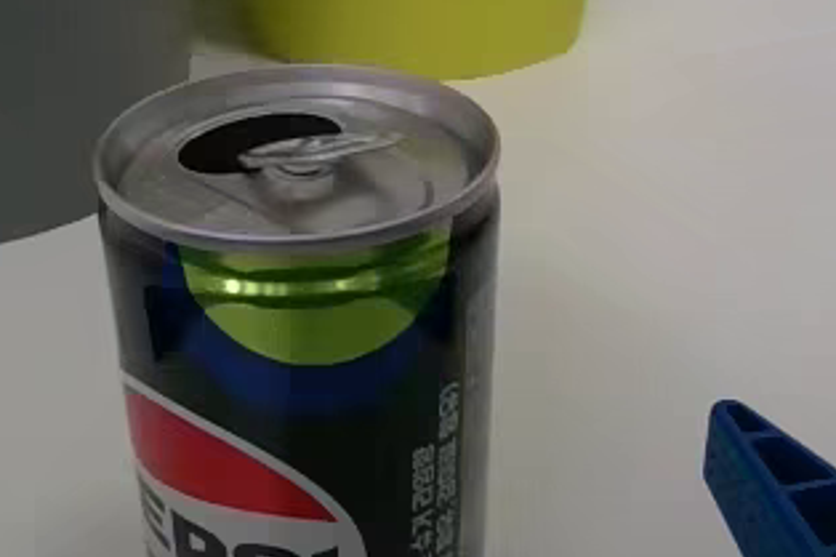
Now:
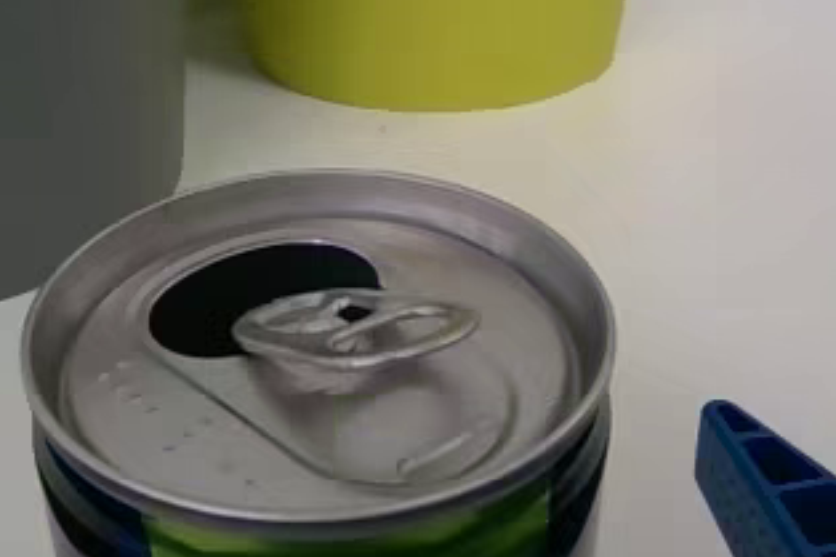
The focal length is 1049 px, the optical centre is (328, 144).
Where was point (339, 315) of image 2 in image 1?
[314, 155]
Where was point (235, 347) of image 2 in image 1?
[240, 167]
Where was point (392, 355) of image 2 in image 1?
[349, 173]
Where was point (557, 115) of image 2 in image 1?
[525, 85]
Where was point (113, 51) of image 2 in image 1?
[130, 17]
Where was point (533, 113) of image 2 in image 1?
[504, 82]
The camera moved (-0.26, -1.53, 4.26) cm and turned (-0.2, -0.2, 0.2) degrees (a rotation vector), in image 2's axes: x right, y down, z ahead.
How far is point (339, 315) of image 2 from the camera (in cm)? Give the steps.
Same point in image 1: (314, 155)
Lens distortion: small
Without the rotation = (314, 155) rotated by (0.2, 0.2, -0.2) degrees = (318, 151)
Disparity in y = 151 - 315 = -164 px
Pixels from centre = 151 - 144 = 7 px
Depth = (focal length · move down - pixels from centre · move ahead) / disparity = (1049 · (-1.53) - 7 · 4.26) / (-164) = (-1604.97 - 29.82) / (-164) = -1634.79 / (-164) = 10.0 cm
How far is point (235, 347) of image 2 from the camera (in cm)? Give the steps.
Same point in image 1: (240, 167)
Lens distortion: small
Without the rotation = (240, 167) rotated by (0.2, 0.2, -0.2) degrees = (244, 164)
Disparity in y = 164 - 347 = -183 px
Pixels from centre = 164 - 144 = 20 px
Depth = (focal length · move down - pixels from centre · move ahead) / disparity = (1049 · (-1.53) - 20 · 4.26) / (-183) = (-1604.97 - 85.2) / (-183) = -1690.17 / (-183) = 9.2 cm
